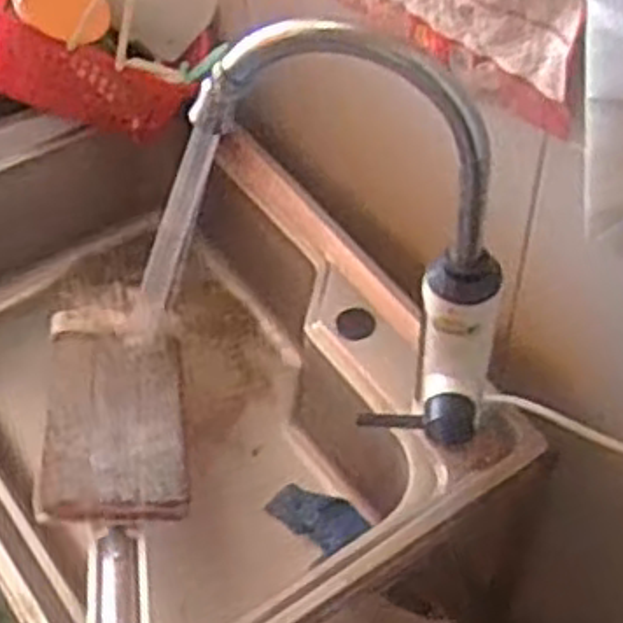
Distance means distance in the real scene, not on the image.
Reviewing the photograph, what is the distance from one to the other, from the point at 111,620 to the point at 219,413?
483 mm

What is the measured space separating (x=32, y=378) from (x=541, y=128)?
0.665m

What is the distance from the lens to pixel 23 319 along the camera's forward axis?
1.220 m

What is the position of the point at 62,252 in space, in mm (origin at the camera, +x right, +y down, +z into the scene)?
(-299, -68, 1250)

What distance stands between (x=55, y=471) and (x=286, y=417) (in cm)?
38.5

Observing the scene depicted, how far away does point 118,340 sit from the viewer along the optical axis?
0.953 metres

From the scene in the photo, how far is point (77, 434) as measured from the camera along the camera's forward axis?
31.77 inches

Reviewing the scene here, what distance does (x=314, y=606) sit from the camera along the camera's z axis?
0.810m

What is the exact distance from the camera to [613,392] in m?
0.944

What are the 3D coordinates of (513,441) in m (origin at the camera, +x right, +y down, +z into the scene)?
(0.181, 0.117, 0.888)

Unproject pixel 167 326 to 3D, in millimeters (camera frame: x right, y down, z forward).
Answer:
(-135, 16, 970)

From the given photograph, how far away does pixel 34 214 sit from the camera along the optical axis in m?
1.173

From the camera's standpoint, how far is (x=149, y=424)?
0.845 meters

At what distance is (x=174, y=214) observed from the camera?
80.2 cm

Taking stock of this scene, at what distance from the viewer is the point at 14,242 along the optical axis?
1190 mm
